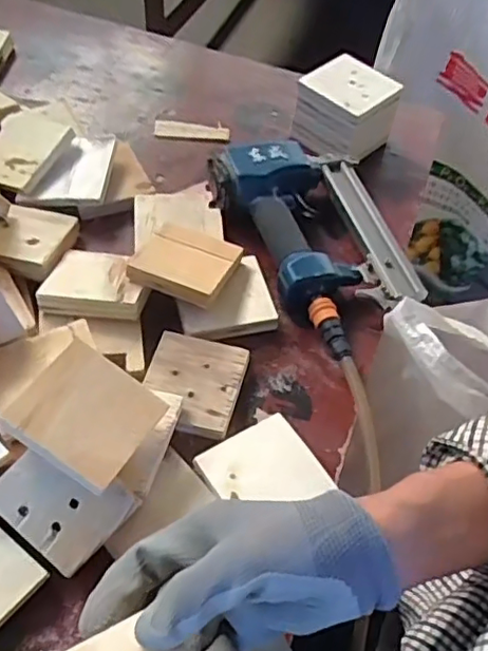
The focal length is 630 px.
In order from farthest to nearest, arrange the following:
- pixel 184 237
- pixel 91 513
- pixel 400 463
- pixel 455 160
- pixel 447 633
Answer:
pixel 455 160 > pixel 400 463 > pixel 184 237 > pixel 91 513 > pixel 447 633

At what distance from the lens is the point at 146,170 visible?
72.7 cm

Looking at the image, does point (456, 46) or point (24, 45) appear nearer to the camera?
point (24, 45)

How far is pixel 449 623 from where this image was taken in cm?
37.8

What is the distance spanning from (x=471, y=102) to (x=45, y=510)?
3.177 feet

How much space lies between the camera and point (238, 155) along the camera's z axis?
2.223ft

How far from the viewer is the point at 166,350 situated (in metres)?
0.58

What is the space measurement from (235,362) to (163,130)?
13.54 inches

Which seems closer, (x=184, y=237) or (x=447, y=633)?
(x=447, y=633)

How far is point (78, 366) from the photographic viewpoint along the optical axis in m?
0.48

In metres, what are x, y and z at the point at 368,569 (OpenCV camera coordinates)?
(0.063, 0.124, 0.301)

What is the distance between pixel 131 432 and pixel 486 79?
2.900 ft

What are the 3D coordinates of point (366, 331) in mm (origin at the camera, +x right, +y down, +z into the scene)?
(123, 8, 625)

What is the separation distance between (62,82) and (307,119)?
0.30 m

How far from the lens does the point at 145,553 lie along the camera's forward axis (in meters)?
0.33

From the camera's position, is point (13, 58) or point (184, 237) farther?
point (13, 58)

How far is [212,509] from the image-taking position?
13.02 inches

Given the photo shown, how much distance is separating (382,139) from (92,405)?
0.51 m

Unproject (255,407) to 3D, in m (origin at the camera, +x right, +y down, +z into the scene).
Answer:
(0.010, 0.076, 0.563)

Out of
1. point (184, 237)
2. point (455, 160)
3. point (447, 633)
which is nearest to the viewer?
point (447, 633)

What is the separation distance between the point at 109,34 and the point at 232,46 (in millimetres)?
1590

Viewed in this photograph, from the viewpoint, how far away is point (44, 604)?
0.44m

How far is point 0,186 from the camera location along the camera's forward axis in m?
0.67
